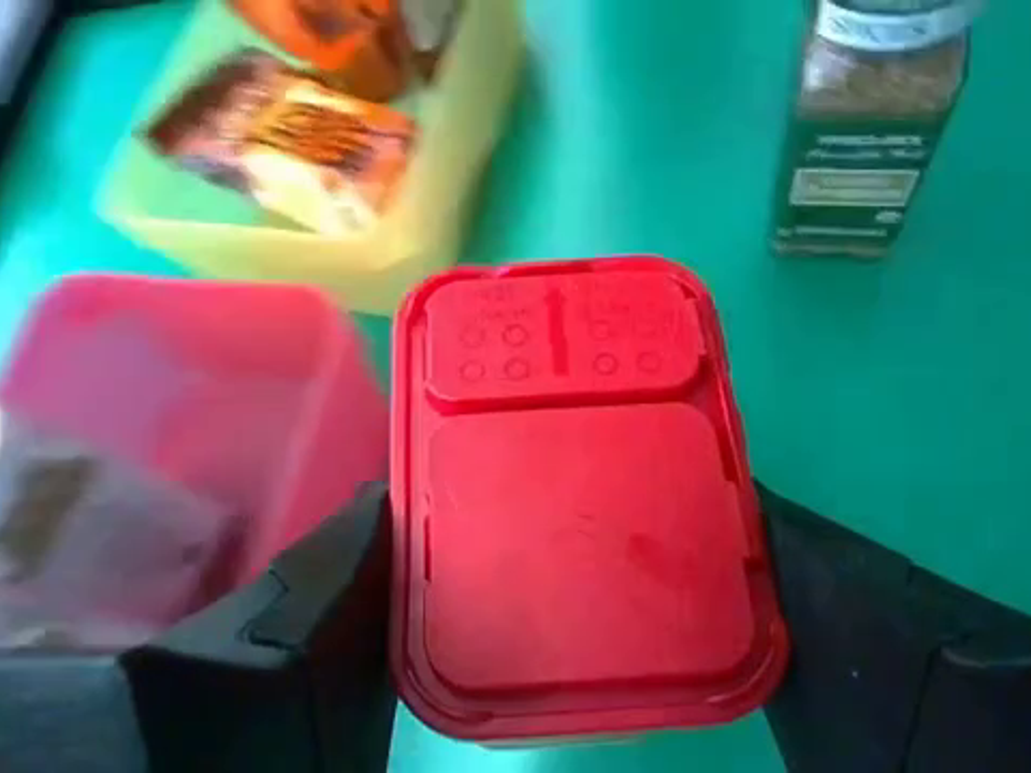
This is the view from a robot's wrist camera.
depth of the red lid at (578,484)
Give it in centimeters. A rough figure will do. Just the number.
9
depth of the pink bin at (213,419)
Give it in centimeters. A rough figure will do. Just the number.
29
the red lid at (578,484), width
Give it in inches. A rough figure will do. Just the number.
2
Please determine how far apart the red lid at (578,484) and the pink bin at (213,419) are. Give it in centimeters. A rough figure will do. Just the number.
24
